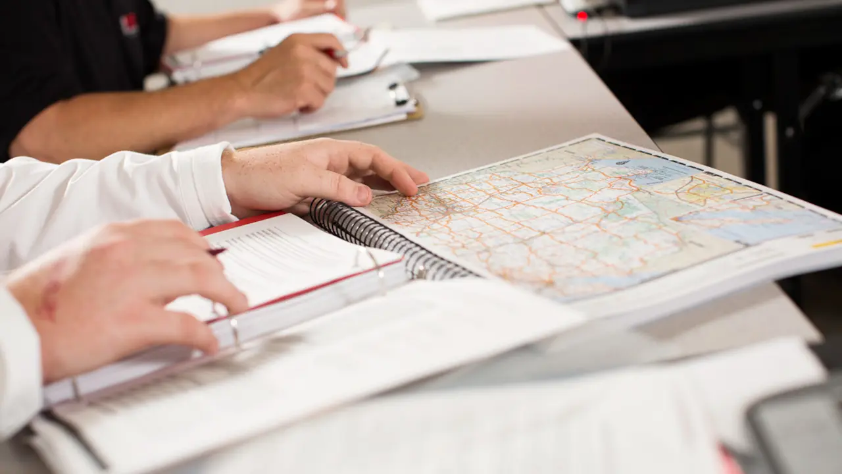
Q1. How far does the binder located at 235,326 lie from the point of view of this shot?
a. 42.4 centimetres
b. 23.5 centimetres
c. 137.0 centimetres
d. 76.2 centimetres
A1. d

Q2. Could you work out the distance between the binder located at 235,326 and the clipboard located at 326,130?
a. 23.1 centimetres
b. 44.2 centimetres
A2. b

Q3. Figure out whether the open notebook located at 368,48 or the clipboard located at 326,130 is nearer the camera.
a. the open notebook
b. the clipboard
A3. b

